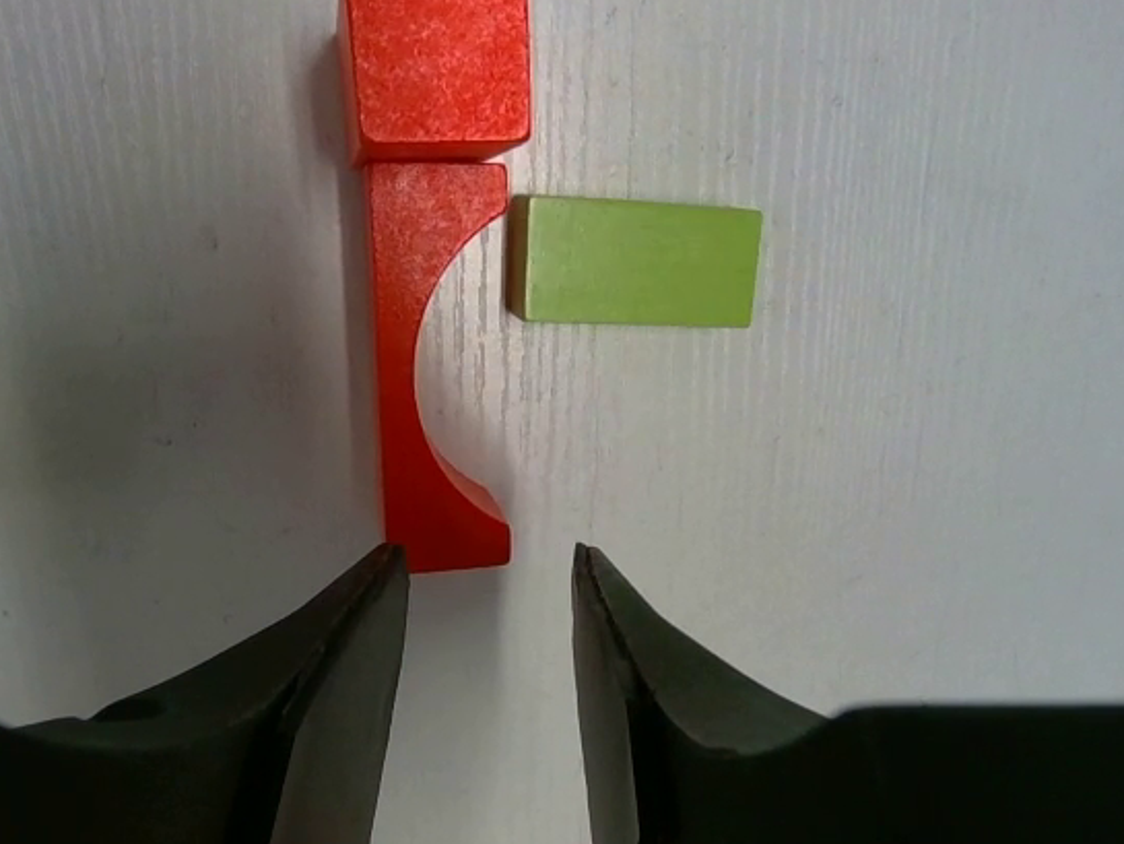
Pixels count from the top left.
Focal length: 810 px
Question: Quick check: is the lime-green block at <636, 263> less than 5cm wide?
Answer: Yes.

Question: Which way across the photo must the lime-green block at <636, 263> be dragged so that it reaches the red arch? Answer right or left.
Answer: left

